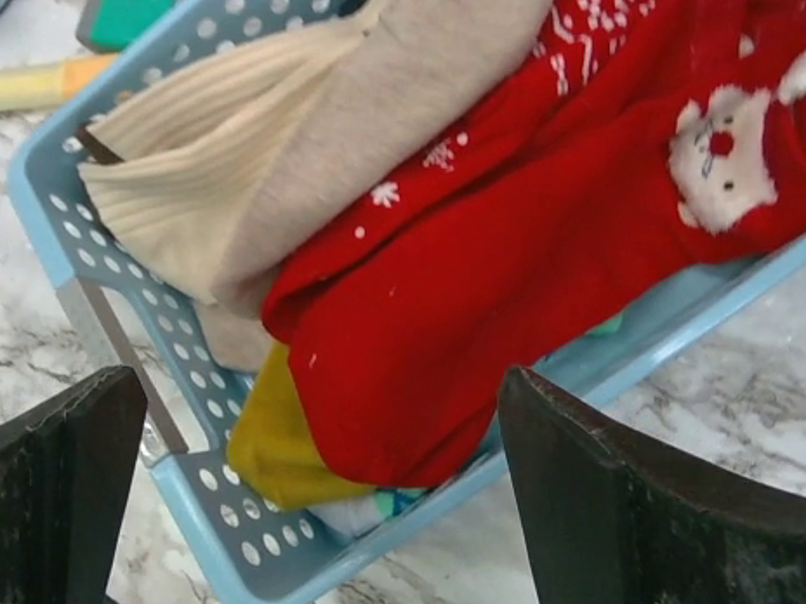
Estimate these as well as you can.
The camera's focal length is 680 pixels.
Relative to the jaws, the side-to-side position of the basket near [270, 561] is 2 centimeters to the left.
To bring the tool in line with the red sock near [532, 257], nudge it right.
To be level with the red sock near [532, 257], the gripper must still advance 8 centimeters.
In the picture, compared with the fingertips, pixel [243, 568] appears lower.
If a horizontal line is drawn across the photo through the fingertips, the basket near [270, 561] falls below it.
